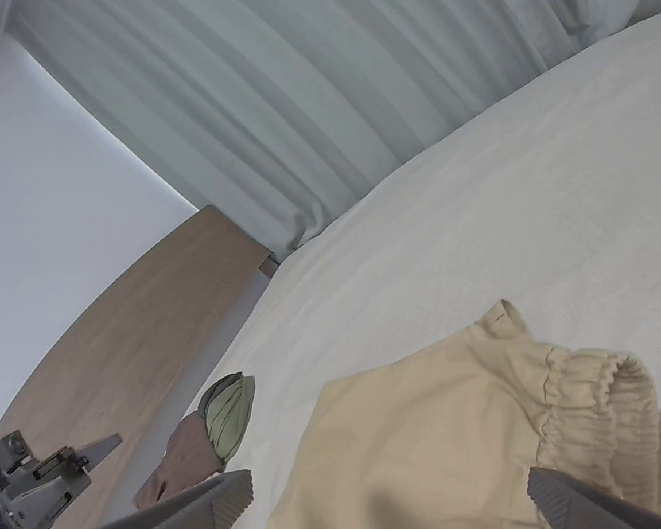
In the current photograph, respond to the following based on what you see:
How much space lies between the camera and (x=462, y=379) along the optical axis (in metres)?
0.143

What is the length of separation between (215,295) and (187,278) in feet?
0.435

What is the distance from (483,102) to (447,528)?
1.138 meters

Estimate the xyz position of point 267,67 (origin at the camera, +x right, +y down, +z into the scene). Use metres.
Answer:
(-0.246, -0.715, 1.026)

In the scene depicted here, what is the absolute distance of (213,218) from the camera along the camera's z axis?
1420 millimetres

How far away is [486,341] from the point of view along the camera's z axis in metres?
0.162

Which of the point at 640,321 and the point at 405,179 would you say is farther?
the point at 405,179

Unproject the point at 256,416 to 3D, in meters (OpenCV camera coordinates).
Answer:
(-0.123, 0.231, 0.430)

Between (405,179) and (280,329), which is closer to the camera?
(280,329)

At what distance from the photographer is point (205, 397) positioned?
0.540m

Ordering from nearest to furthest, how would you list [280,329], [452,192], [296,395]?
[296,395]
[452,192]
[280,329]

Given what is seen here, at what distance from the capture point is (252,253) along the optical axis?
4.740ft

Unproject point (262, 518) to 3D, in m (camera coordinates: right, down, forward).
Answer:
(-0.081, 0.247, 0.233)

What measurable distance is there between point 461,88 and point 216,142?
3.200ft

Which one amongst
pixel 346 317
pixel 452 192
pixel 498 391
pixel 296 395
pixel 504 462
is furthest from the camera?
pixel 452 192

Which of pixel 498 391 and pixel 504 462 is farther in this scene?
pixel 498 391

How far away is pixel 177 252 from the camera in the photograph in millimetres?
1213

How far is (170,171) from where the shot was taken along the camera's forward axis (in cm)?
136.3

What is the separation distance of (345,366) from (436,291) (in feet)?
0.428

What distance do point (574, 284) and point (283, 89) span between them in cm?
116.1

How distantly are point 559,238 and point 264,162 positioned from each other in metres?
1.250

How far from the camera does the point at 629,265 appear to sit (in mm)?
126

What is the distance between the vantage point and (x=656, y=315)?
9.4 cm
